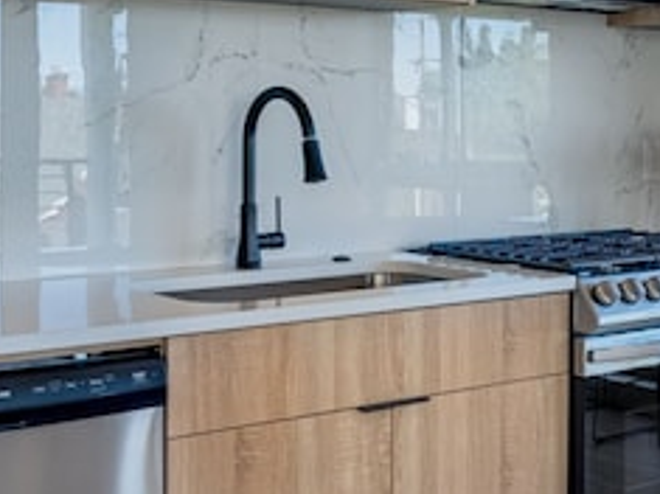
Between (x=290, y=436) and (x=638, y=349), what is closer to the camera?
(x=290, y=436)

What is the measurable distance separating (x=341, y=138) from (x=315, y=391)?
37.1 inches

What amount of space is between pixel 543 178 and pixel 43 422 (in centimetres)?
189

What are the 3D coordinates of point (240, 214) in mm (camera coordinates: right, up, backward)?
(-204, 76, -2876)

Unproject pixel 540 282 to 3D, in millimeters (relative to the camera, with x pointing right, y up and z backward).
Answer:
(446, -74, -2582)

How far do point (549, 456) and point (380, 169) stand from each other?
34.8 inches

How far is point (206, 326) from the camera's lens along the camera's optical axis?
2128 millimetres

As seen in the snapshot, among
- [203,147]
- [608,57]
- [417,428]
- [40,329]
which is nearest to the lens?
[40,329]

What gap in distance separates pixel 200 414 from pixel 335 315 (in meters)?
0.31

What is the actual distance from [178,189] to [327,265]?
0.39m

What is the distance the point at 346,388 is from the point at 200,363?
12.3 inches

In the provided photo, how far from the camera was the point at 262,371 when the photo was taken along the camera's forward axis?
87.2 inches

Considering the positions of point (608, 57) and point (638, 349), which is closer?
point (638, 349)

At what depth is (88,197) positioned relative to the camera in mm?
2702

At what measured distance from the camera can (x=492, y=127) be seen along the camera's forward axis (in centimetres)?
335

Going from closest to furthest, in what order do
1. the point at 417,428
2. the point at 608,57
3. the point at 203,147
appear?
the point at 417,428 < the point at 203,147 < the point at 608,57

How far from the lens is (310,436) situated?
2.28 metres

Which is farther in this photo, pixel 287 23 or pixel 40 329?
pixel 287 23

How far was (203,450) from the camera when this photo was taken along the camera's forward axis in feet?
7.08

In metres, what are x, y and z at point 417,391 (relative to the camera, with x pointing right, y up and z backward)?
(0.17, -0.28, -2.41)

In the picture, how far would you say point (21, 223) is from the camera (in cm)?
263

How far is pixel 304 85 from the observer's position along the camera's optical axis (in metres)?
2.99

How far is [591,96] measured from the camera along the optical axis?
11.7 feet
